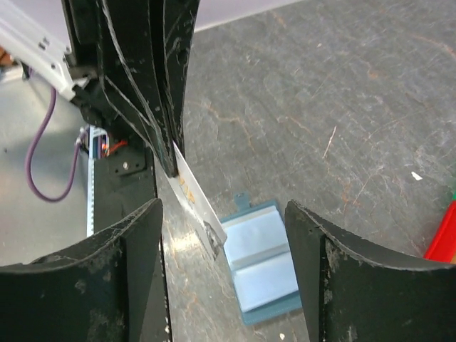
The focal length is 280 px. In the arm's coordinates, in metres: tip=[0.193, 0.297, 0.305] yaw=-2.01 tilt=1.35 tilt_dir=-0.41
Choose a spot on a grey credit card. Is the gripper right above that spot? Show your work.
Grey credit card: at (192, 199)
Spot straight below the gripper: (251, 271)
Error right in the picture ≈ -0.024 m
Error up in the picture ≈ 0.016 m
Picture right, in the arm's axes = (cos(yaw), sin(yaw)) = (cos(-2.01), sin(-2.01)) = (-0.425, -0.905)
Picture up, in the arm's axes = (-sin(yaw), cos(yaw)) = (0.905, -0.425)
Move = error right · picture right + error up · picture up = -0.024 · (-0.425, -0.905) + 0.016 · (0.905, -0.425) = (0.025, 0.015) m
Goal = tip + move = (0.193, 0.297) + (0.025, 0.015) = (0.218, 0.312) m
Distance to move = √(0.025² + 0.015²) = 0.029 m
Lined up (within 0.02 m)? 0.029 ≥ 0.02, so no
